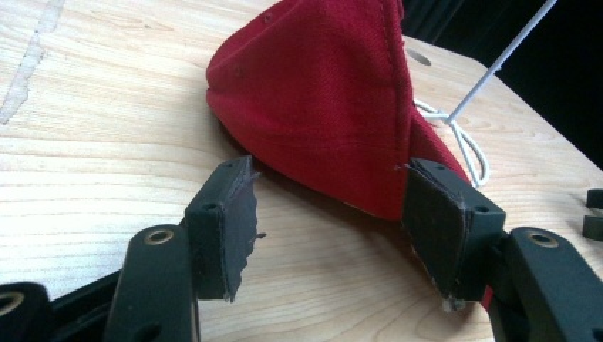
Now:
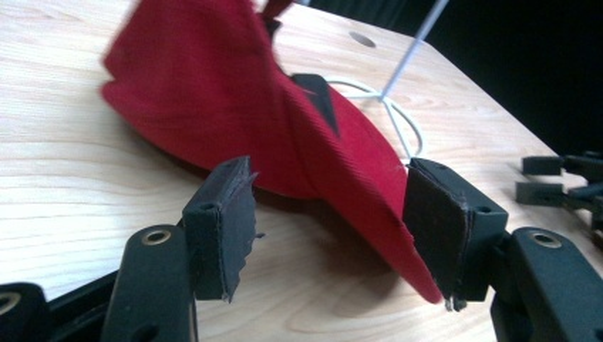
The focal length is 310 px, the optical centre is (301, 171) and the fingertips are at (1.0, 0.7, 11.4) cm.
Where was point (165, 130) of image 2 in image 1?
[279, 146]
